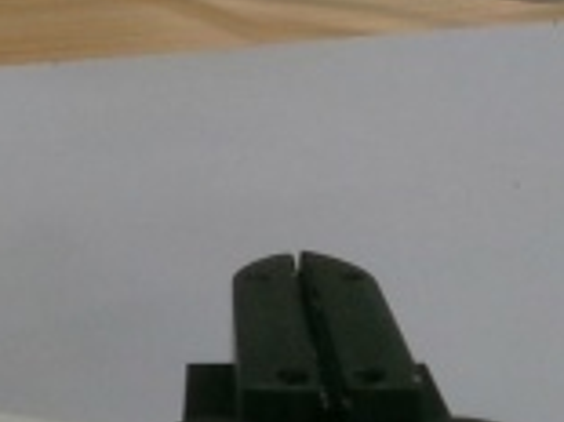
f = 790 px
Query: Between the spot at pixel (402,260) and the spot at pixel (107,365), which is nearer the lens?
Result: spot at pixel (107,365)
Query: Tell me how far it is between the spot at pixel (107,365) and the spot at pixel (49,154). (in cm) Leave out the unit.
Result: 7.5
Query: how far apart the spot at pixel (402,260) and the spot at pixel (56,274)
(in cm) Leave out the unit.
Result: 9.2
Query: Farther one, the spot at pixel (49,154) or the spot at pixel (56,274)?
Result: spot at pixel (49,154)
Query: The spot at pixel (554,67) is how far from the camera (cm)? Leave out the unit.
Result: 31.0
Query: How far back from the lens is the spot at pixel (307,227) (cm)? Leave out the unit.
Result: 22.0
